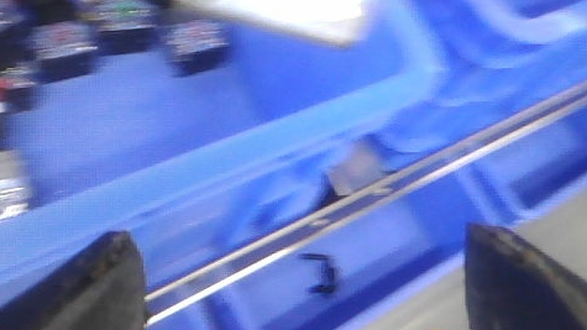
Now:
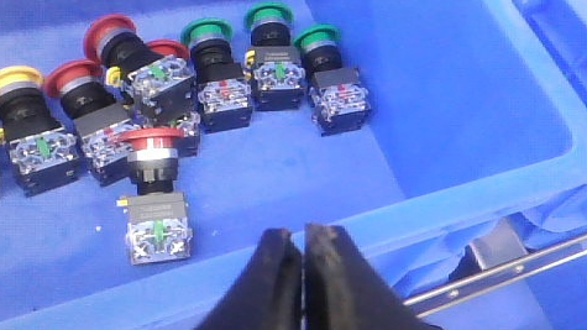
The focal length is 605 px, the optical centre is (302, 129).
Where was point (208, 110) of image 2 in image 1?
[37, 58]
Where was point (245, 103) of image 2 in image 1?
[80, 47]
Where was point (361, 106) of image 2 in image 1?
[213, 43]
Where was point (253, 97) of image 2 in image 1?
[92, 40]
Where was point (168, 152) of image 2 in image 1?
out of view
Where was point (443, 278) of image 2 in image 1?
[303, 209]
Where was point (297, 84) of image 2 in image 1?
[140, 23]
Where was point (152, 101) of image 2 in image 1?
out of view
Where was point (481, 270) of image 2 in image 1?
[340, 196]
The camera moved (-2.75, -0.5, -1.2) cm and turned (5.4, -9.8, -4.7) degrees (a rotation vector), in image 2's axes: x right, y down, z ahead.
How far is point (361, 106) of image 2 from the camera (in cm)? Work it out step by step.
In image 1: (213, 43)
Lens distortion: small
With the camera's turn undone = (213, 43) rotated by (-5.4, 9.8, 4.7) degrees = (322, 99)
Parallax in x = 322 - 361 = -39 px
Pixels from centre = 322 - 302 = 20 px
Depth = (focal length * move right - pixels from centre * move ahead) / parallax = (605 * (-2.75) - 20 * (-1.2)) / (-39) = (-1663.75 - (-24)) / (-39) = -1639.75 / (-39) = 42.0 cm
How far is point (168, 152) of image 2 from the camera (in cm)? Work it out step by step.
In image 1: out of view, so can't triangulate
Estimated depth ≈ 35.6 cm
